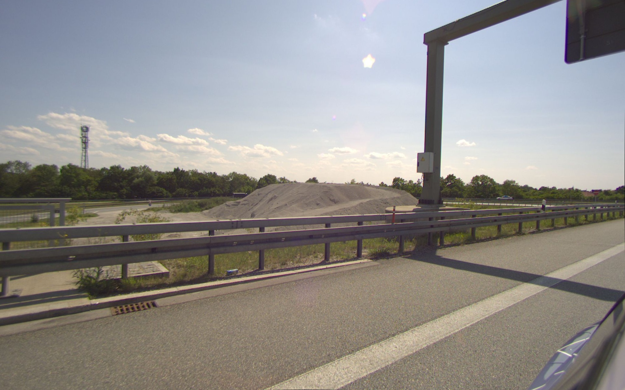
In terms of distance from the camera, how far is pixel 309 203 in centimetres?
6065

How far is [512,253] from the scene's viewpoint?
7.97m

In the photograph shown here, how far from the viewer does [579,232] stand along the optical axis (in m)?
12.6

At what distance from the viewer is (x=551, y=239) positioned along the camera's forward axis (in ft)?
34.1

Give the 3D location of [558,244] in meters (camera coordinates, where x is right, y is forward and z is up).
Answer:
(7.23, 9.35, -1.49)

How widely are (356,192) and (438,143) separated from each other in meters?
57.0

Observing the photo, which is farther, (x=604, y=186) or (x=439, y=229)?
(x=604, y=186)

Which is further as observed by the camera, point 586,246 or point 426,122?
point 426,122

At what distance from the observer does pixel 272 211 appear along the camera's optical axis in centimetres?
6054

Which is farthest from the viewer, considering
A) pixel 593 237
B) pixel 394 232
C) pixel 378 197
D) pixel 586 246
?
pixel 378 197

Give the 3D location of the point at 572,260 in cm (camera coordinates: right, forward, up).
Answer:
(590, 722, -148)

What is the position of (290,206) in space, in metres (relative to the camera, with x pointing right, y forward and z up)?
(-3.15, 57.16, -2.62)

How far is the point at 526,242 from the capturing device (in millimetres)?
9824

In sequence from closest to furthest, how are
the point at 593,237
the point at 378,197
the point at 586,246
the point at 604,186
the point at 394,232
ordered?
the point at 394,232 → the point at 586,246 → the point at 593,237 → the point at 604,186 → the point at 378,197

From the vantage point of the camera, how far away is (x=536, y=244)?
369 inches

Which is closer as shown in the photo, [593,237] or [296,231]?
[296,231]

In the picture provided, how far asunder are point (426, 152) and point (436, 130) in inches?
36.7

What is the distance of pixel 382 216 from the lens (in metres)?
8.24

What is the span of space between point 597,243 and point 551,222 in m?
7.13

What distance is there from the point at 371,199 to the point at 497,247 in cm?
5208

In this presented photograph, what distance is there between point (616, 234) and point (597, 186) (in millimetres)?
53962

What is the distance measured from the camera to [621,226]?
603 inches

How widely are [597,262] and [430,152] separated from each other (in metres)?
6.03
